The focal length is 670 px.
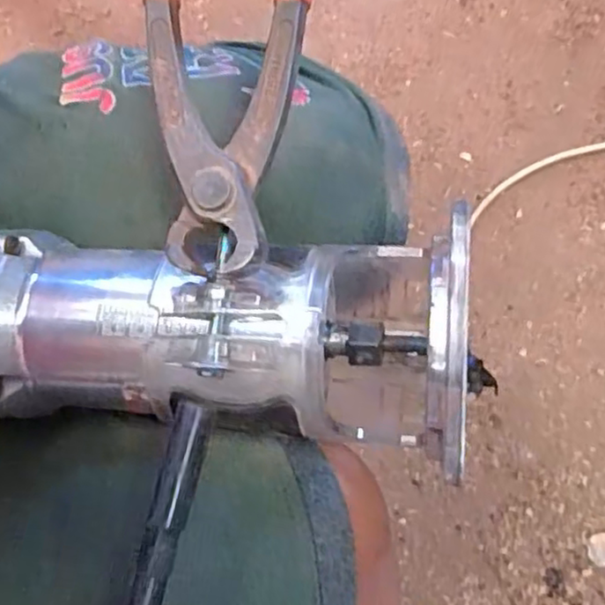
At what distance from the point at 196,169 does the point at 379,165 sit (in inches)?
4.00

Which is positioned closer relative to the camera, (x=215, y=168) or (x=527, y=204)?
(x=215, y=168)

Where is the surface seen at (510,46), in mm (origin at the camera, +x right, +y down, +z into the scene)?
(204, -254, 657)

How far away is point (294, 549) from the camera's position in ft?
0.738

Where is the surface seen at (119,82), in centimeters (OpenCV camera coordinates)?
(-8.1, -9.8, 29.1)

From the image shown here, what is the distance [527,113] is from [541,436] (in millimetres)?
307

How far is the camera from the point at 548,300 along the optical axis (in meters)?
0.629

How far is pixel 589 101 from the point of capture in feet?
2.148

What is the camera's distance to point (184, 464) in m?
0.189

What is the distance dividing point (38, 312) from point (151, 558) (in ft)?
0.370

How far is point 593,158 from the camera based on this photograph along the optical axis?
640 millimetres

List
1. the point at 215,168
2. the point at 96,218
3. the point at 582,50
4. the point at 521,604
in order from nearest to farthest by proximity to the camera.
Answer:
the point at 215,168, the point at 96,218, the point at 521,604, the point at 582,50

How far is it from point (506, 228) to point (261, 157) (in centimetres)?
47.1

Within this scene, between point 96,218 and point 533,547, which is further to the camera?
point 533,547

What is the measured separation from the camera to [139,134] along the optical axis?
0.915 ft

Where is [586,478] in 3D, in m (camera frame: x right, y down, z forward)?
(0.250, 0.155, 0.606)

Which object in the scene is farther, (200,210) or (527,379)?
(527,379)

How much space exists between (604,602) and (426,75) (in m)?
0.505

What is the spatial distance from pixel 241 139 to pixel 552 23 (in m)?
0.570

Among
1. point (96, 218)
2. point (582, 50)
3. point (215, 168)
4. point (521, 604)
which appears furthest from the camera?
point (582, 50)

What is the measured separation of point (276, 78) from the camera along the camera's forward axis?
21.5 cm

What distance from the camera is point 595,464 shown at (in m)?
0.608

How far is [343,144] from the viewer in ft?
0.895
